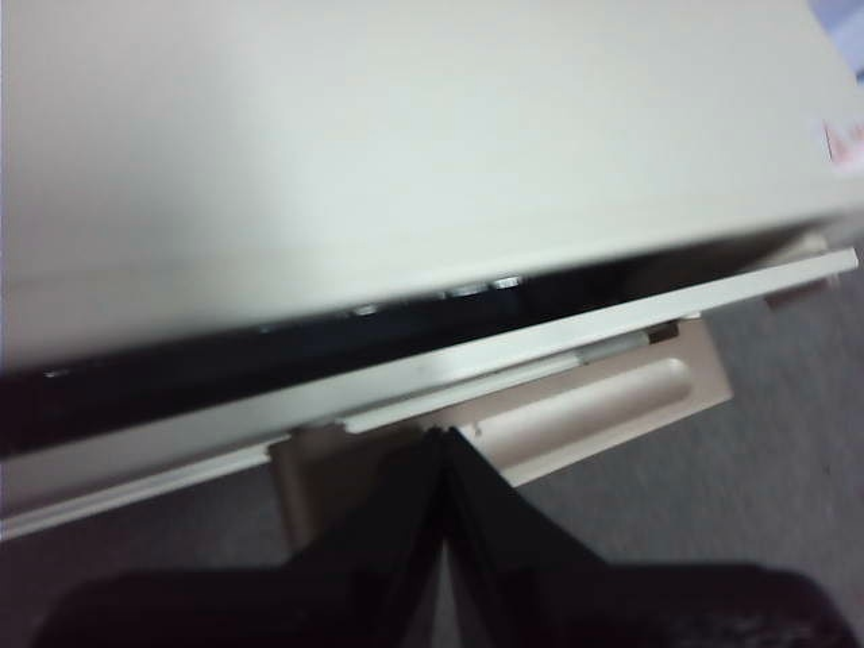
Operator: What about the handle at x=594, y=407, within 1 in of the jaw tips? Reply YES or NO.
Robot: NO
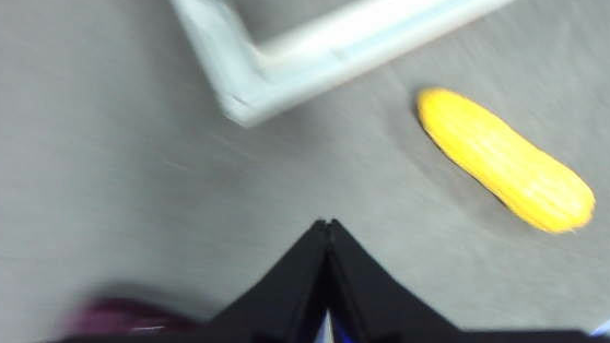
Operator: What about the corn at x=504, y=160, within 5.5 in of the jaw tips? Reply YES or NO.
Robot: NO
